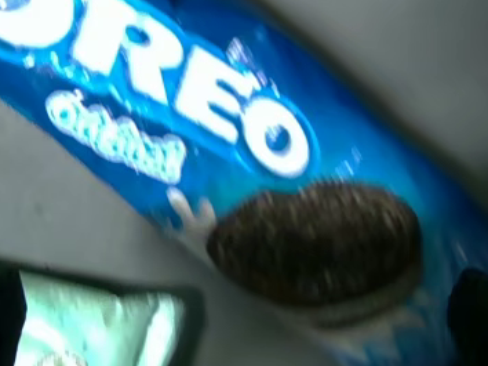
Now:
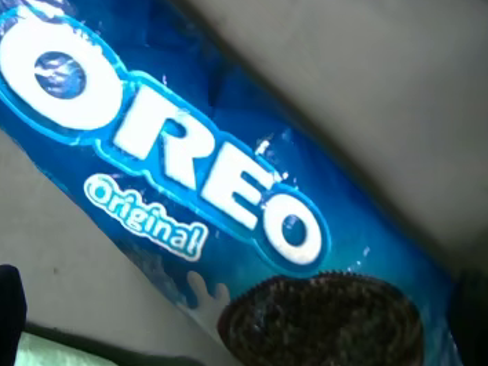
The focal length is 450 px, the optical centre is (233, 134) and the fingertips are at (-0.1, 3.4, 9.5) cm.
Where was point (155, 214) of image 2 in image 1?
[127, 134]
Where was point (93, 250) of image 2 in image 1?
[71, 183]
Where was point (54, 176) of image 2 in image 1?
[15, 103]
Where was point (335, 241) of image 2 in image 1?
[324, 148]
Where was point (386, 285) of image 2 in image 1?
[381, 191]
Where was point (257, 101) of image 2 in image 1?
out of view
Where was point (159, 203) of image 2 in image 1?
[129, 122]
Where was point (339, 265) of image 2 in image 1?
[330, 173]
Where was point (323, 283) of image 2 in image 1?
[313, 194]
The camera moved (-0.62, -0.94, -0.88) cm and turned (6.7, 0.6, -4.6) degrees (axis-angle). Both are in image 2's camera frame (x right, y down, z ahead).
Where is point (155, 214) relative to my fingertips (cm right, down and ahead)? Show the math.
Match in image 1: (127, 134)
Lens distortion: small
With the camera's turn undone = (127, 134) rotated by (-6.7, -0.6, 4.6) degrees = (120, 178)
Parallax in y = 178 - 214 = -36 px
Pixels from centre = 178 - 134 = 44 px
Depth = (focal length * move down - pixels from centre * move ahead) / parallax = (450 * (-0.94) - 44 * (-0.88)) / (-36) = (-423 - (-38.72)) / (-36) = -384.28 / (-36) = 10.7 cm
Right of the camera = (x - centre x) * depth / focal length = (155 - 233) * 10.7 / 450 = -1.9 cm
Down from the camera = (y - centre y) * depth / focal length = (214 - 134) * 10.7 / 450 = 1.9 cm
Offset = (right, down, depth) - fingertips = (-1.9, 1.9, 10.7) - (-0.1, 3.4, 9.5) = (-1.8, -1.5, 1.2) cm
Between the fingers? no
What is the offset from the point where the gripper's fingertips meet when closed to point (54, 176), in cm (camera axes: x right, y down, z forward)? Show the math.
Match in image 1: (15, 103)
Lens distortion: small
With the camera's turn undone = (15, 103) rotated by (-6.7, -0.6, 4.6) degrees = (11, 138)
Parallax in x = 11 - 54 = -43 px
Pixels from centre = 11 - 233 = -222 px
Depth = (focal length * move right - pixels from centre * move ahead) / parallax = (450 * (-0.62) - (-222) * (-0.88)) / (-43) = (-279 - 195.36) / (-43) = -474.36 / (-43) = 11.0 cm
Right of the camera = (x - centre x) * depth / focal length = (54 - 233) * 11.0 / 450 = -4.4 cm
Down from the camera = (y - centre y) * depth / focal length = (176 - 134) * 11.0 / 450 = 1.0 cm
Offset = (right, down, depth) - fingertips = (-4.4, 1.0, 11.0) - (-0.1, 3.4, 9.5) = (-4.3, -2.4, 1.5) cm
Between the fingers? no
